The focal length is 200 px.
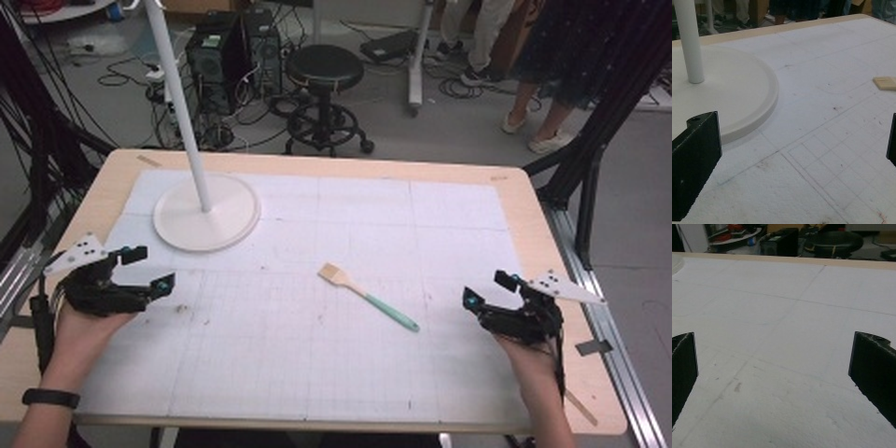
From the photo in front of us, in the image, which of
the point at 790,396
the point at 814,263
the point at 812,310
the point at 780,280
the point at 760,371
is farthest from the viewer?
the point at 814,263

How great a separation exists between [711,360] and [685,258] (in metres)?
0.433

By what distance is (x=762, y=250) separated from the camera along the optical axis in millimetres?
1648

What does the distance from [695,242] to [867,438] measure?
241.1 cm

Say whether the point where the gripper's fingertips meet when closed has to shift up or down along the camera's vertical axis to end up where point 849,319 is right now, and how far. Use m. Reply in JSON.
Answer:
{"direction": "up", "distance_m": 0.026}

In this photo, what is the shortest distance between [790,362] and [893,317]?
0.135 m

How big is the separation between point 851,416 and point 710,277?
356 mm

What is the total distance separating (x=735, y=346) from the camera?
22.8 cm

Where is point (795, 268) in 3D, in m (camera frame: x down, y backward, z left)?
(-0.127, -0.389, -0.020)

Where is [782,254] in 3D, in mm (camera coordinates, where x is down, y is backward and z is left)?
(-661, -1655, 16)

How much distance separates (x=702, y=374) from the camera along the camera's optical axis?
0.650 feet

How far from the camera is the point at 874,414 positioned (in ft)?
0.527

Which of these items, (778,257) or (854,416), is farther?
(778,257)

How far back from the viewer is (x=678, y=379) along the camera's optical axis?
75mm

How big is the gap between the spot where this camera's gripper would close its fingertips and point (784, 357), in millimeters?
100

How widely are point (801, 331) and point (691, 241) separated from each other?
88.57 inches

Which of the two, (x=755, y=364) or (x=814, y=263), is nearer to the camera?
(x=755, y=364)

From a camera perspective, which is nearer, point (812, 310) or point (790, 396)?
point (790, 396)

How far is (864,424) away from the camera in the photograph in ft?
0.510

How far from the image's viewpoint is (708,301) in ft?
1.045

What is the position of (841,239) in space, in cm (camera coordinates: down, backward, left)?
(-51.6, -113.8, -30.0)

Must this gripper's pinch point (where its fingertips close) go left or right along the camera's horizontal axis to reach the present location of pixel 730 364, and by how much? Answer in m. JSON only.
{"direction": "left", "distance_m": 0.047}

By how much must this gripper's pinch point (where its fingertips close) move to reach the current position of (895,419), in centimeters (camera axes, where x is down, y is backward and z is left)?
(2.4, 3.1, -4.9)

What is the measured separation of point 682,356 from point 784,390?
0.115 metres

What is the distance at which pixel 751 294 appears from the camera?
32.4 cm

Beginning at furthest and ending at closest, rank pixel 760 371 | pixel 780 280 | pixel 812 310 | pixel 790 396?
pixel 780 280
pixel 812 310
pixel 760 371
pixel 790 396

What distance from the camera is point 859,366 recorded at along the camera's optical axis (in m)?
0.101
